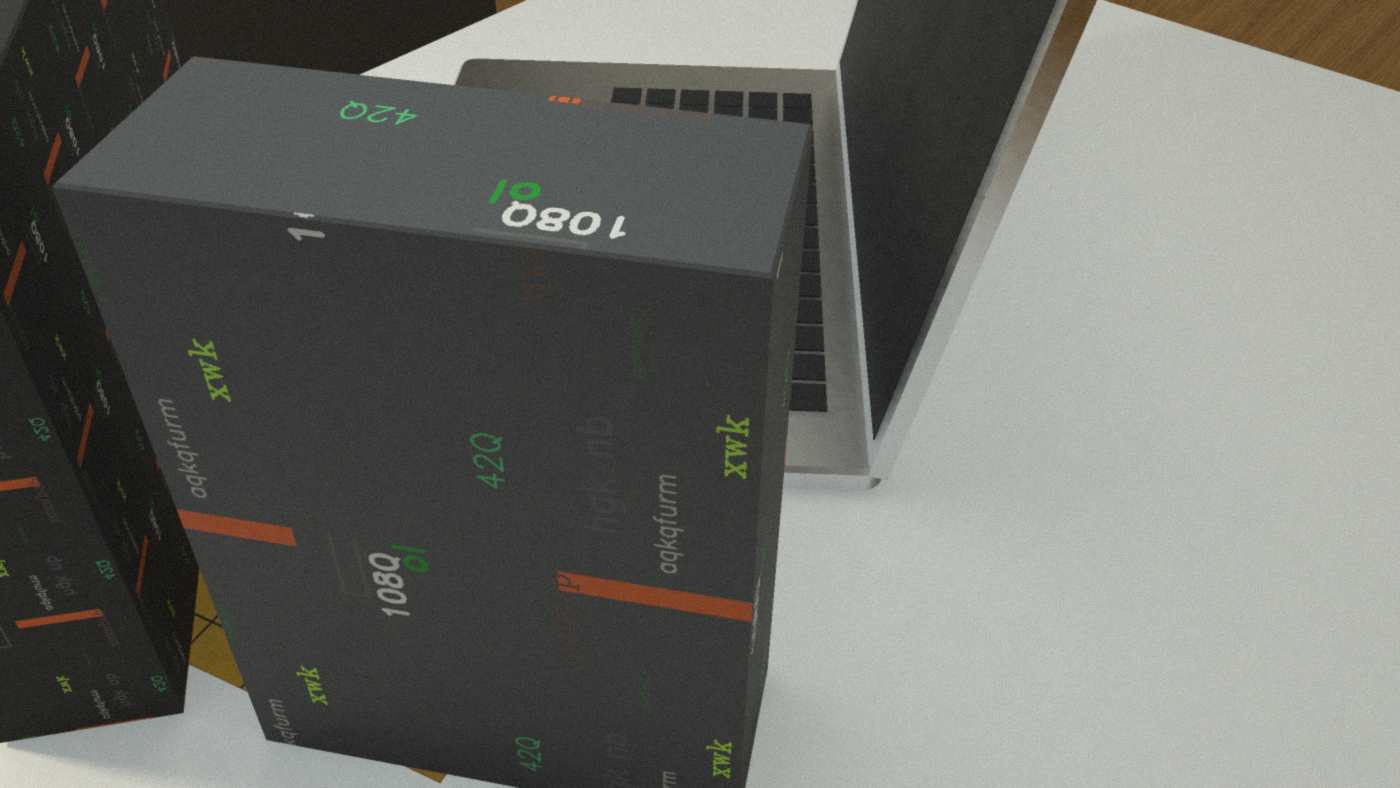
what is distance of the box at (465,407) to the camera
[centimetres] -> Around 28.1 cm.
Estimate how far from the lens the surface at (458,188) is. [centimetres] -> Around 26.2 cm.
Has the surface at (769,594) got more than 20 cm of space between it and the camera? -> Yep.
Can you tell how far the surface at (927,354) is from the camera in centimetres? -> Around 43.7 cm.
am i right that the surface at (375,677) is further from camera than the surface at (1087,488) -> Nope.
